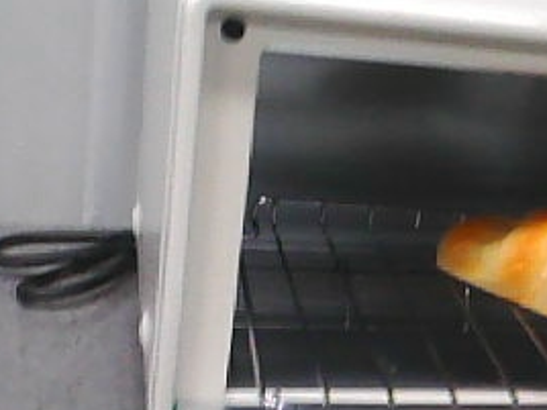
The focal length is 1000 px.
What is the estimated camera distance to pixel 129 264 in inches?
24.24

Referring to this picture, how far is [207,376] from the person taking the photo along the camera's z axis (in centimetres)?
39.9

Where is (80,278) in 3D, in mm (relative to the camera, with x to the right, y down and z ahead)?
(-109, 42, 594)

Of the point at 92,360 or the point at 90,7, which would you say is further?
the point at 90,7

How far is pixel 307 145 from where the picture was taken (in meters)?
0.61

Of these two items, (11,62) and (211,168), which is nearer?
(211,168)

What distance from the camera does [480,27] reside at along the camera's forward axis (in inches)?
13.34

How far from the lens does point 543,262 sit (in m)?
0.40

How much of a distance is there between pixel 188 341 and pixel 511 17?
17.2 centimetres

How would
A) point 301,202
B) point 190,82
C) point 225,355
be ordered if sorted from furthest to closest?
point 301,202 → point 225,355 → point 190,82

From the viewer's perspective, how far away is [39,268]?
0.61 m

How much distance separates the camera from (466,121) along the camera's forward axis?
2.040 feet

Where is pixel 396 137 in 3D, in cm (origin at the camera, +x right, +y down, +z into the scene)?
(7.7, -4.2, 62.0)

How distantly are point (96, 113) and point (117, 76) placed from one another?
2.8cm

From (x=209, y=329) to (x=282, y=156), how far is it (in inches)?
9.41

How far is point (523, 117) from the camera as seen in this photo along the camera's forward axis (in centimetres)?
62.4

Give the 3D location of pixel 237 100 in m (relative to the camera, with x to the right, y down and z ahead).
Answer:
(-0.012, -0.036, 0.348)

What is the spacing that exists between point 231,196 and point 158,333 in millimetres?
66

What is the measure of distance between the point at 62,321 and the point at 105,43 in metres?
0.18

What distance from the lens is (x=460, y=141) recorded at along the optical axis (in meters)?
0.63

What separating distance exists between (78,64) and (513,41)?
14.26 inches

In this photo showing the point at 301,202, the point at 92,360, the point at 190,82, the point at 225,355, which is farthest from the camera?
the point at 301,202
